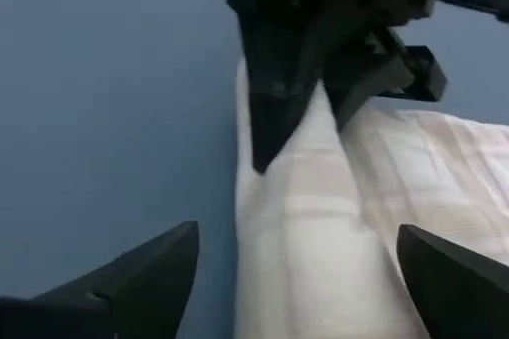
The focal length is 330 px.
I need the approach-axis distance from the fingertips to the plaid cloth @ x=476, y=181. No need to be exact.
Roughly 98 mm.
Check whether the plaid cloth lies right of the TCP. Reply YES or NO.
YES
